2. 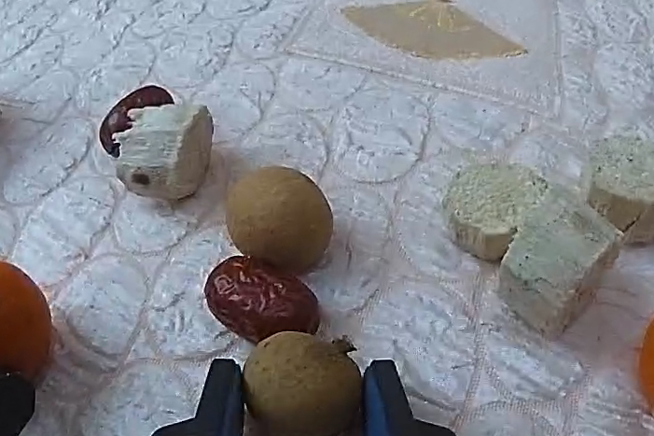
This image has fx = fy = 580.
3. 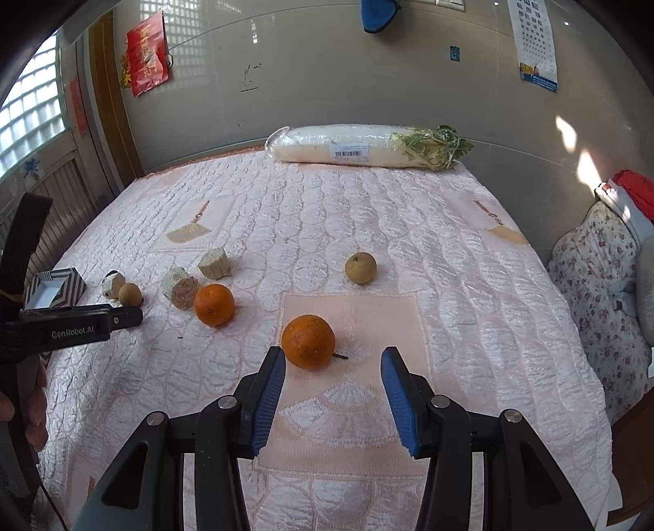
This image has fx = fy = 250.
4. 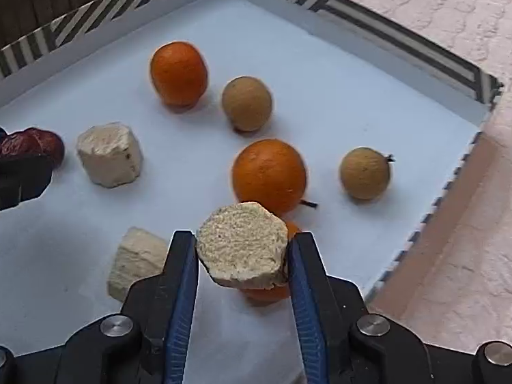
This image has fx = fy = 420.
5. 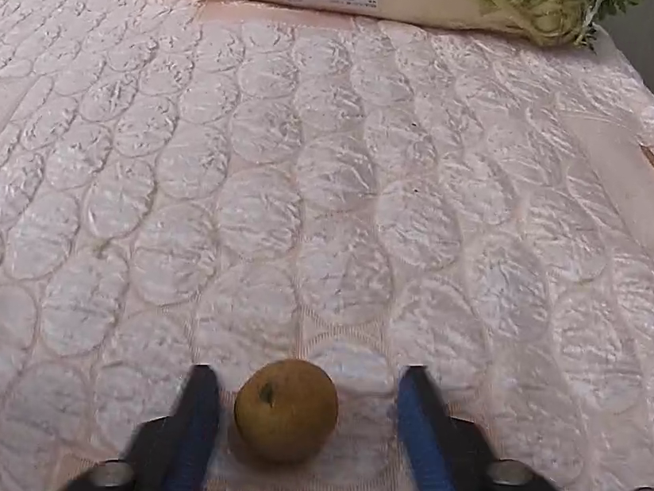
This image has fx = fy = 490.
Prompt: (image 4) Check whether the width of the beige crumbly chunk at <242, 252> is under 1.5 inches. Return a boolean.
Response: True

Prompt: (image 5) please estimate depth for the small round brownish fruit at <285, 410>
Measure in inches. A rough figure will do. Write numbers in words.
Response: Four inches

